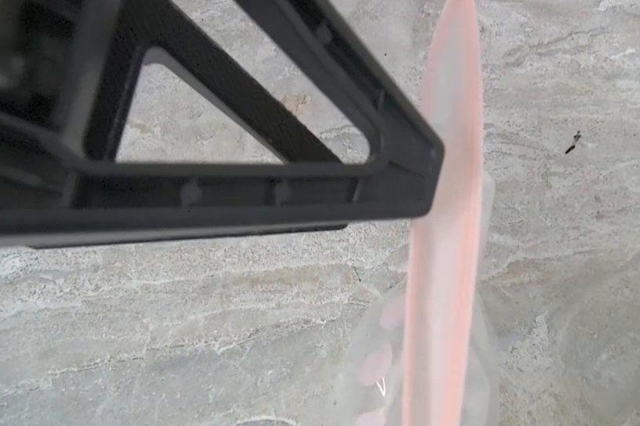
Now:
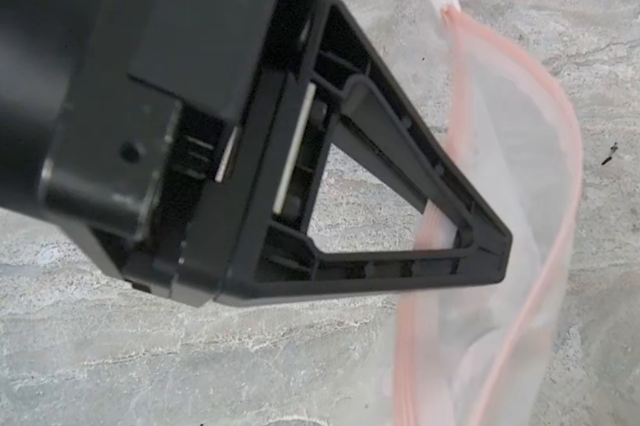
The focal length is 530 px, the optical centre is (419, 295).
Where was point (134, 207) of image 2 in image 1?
moved
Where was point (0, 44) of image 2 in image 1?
moved
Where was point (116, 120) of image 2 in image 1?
moved
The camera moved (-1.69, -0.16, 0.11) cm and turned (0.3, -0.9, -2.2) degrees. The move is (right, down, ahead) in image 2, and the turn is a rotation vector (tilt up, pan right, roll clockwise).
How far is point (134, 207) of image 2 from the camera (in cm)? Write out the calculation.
Match in image 1: it moved, so can't triangulate
Depth: about 8.0 cm
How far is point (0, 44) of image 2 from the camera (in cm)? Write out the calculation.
Match in image 1: it moved, so can't triangulate
Depth: about 8.7 cm
